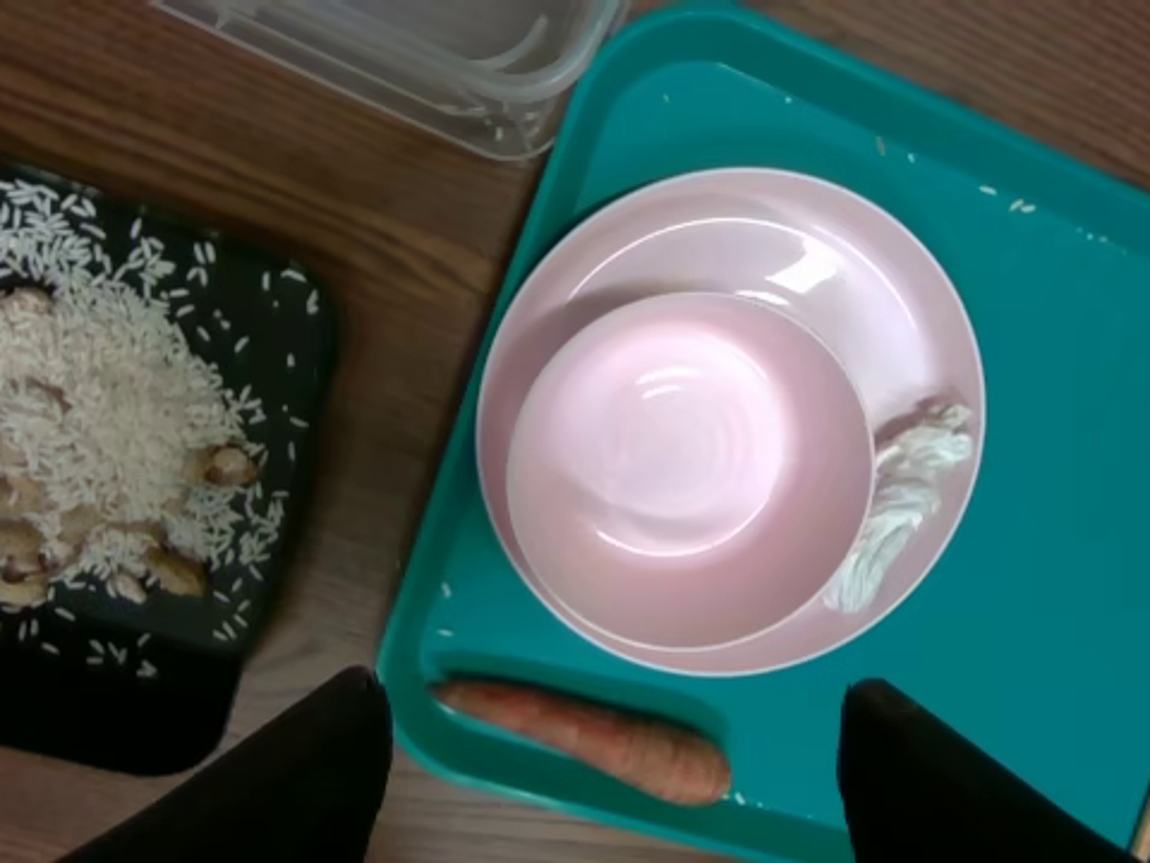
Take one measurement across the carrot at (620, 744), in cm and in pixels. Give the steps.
Real size ≈ 11.7 cm
Opposite edges: (453, 681), (729, 785)
Size in pixels = √((729 − 453)² + (785 − 681)²) = 295 px
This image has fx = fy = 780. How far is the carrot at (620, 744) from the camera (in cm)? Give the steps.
Depth = focal length × real size ÷ size in pixels = 780 × 11.7 ÷ 295 = 30.9 cm
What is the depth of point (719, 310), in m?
0.27
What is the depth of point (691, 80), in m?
0.27
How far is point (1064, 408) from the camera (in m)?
0.31
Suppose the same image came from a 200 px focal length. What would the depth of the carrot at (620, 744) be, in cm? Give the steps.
Depth = focal length × real size ÷ size in pixels = 200 × 11.7 ÷ 295 = 7.9 cm
